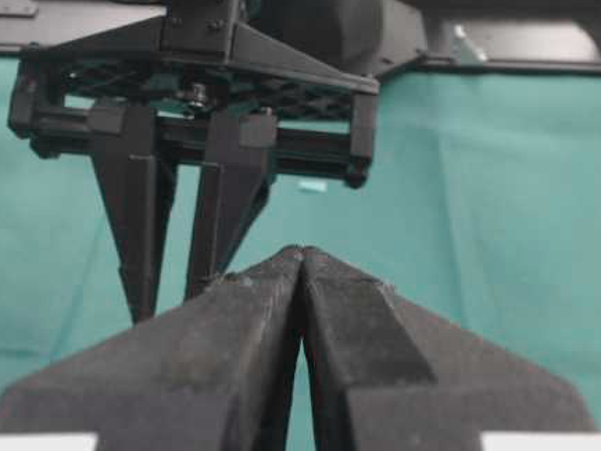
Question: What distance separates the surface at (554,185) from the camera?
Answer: Its depth is about 62.3 cm.

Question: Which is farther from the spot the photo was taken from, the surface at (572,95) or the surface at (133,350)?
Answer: The surface at (572,95) sits farther back.

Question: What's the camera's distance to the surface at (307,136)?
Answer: I'd estimate 31.6 cm.

